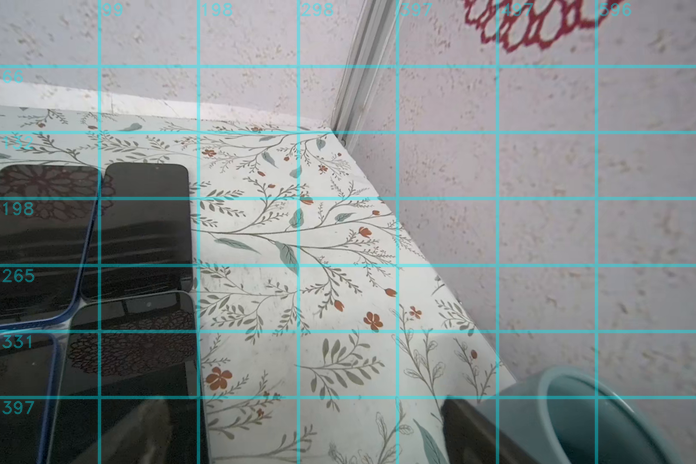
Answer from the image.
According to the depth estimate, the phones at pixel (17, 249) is 20.3 cm from the camera.
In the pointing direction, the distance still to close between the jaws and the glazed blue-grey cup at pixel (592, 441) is 4.7 cm.
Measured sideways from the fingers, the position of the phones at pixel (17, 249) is 20.5 cm to the left.
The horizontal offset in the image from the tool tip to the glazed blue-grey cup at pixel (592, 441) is 17.4 cm to the right.
